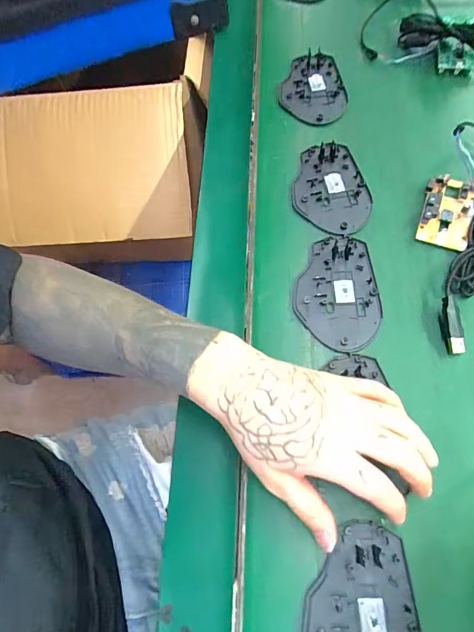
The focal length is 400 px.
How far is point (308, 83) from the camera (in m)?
0.464
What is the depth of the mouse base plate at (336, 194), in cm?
40.3
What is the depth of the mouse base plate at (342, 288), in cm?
35.7
